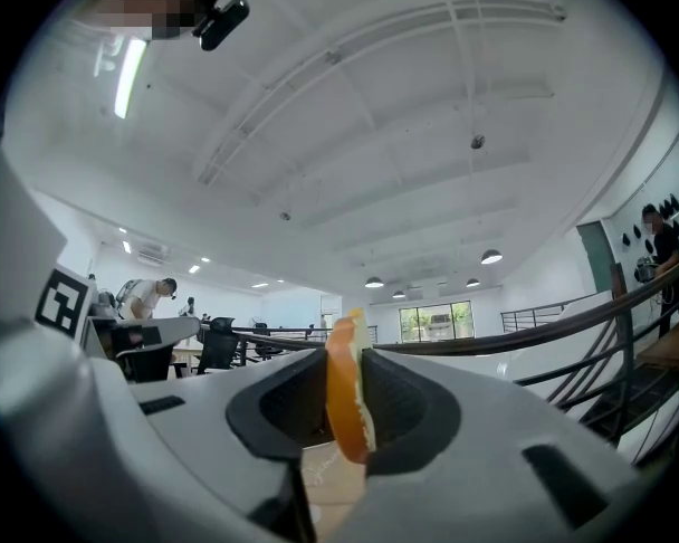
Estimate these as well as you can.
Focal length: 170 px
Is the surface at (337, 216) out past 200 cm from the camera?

Yes.

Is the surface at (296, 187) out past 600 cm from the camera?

No.

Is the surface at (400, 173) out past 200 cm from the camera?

Yes.

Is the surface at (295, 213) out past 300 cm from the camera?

Yes.

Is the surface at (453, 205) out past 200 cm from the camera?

Yes.

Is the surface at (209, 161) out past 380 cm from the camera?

No.

